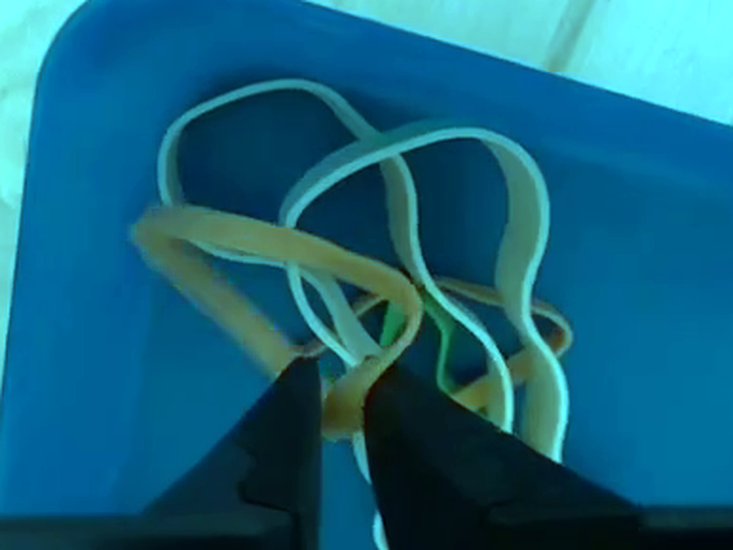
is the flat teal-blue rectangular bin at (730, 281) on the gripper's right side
Yes

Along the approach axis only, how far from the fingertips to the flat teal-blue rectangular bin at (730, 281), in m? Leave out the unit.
0.045

